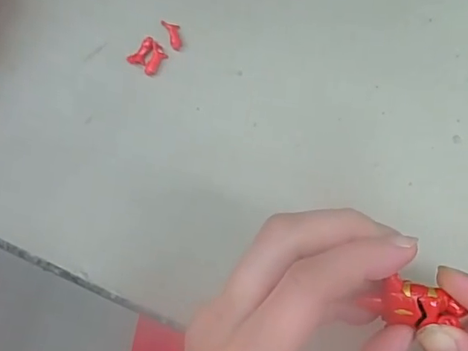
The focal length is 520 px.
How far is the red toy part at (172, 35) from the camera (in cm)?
35.3
